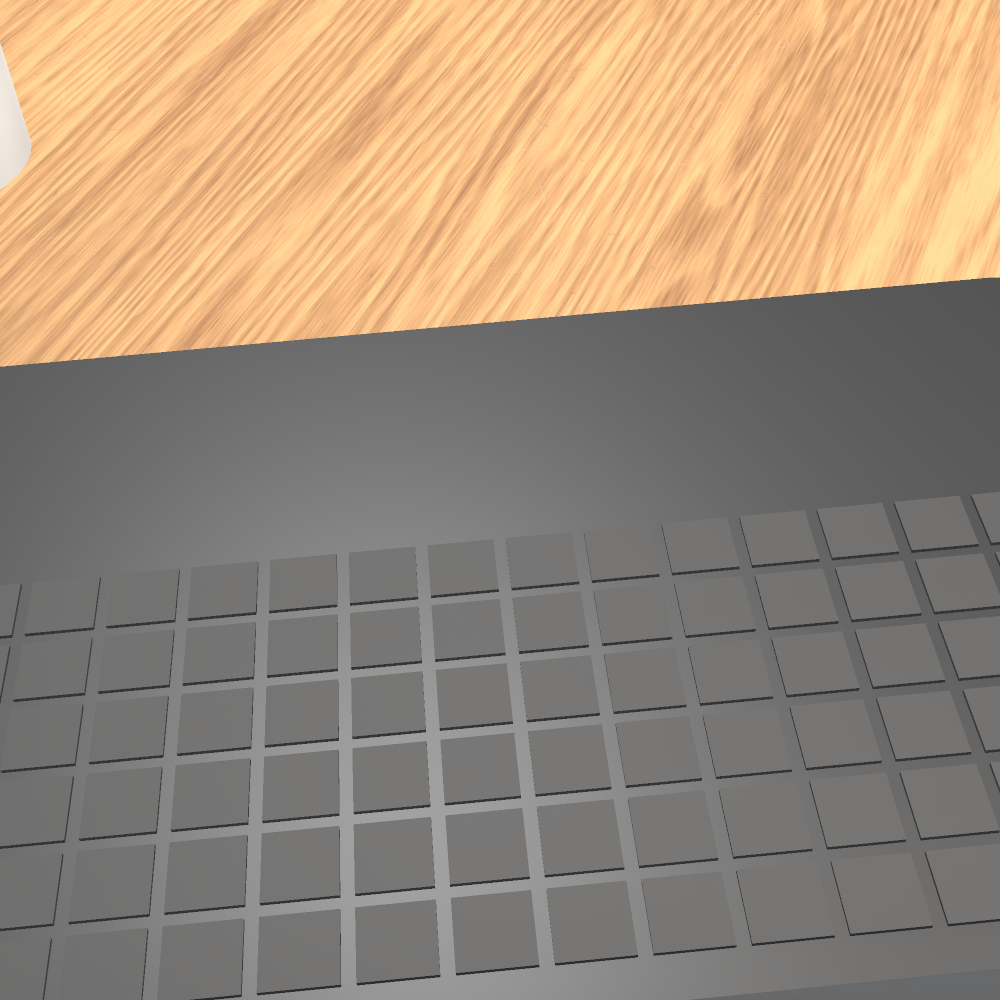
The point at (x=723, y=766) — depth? 31.7 centimetres
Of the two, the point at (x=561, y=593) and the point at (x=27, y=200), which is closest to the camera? the point at (x=561, y=593)
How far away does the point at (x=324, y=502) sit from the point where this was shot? 37.8 centimetres
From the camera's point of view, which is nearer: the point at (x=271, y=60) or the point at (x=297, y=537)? the point at (x=297, y=537)
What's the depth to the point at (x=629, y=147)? 50.3 centimetres
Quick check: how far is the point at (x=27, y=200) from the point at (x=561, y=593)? 25.5 centimetres
